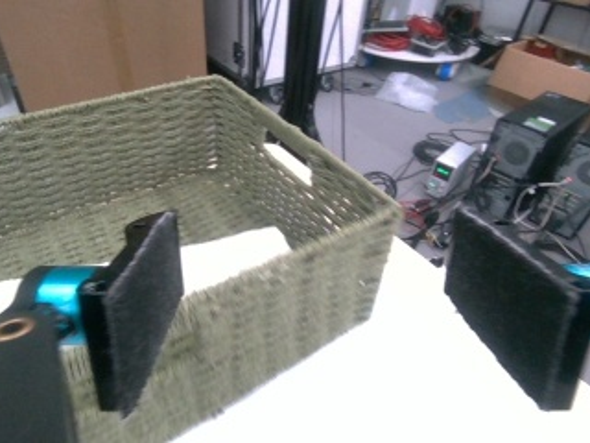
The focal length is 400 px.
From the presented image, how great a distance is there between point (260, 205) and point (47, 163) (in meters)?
0.21

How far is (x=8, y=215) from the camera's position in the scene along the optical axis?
1.176 ft

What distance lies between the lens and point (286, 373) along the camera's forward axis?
30.0 centimetres

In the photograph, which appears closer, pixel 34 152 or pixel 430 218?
pixel 34 152

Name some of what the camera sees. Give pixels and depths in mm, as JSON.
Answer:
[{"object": "basket", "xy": [67, 157], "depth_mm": 364}, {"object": "cloth", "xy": [233, 250], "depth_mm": 356}]

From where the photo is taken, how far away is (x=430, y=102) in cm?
227.0

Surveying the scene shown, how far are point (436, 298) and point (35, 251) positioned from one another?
37.3 centimetres

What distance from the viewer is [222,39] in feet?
6.86

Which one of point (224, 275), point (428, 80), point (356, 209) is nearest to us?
point (356, 209)

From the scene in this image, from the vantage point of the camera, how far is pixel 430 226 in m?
1.45

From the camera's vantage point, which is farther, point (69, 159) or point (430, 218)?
point (430, 218)

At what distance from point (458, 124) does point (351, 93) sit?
59.9 centimetres

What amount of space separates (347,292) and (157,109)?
0.861 feet

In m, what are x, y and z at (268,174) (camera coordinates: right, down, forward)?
(-0.027, -0.047, 0.398)

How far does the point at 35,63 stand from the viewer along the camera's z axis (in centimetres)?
139.5

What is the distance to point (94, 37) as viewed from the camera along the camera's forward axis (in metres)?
1.46

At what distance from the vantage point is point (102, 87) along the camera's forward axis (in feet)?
5.18

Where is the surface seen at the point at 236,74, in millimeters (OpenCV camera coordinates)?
(-301, -756, 2048)
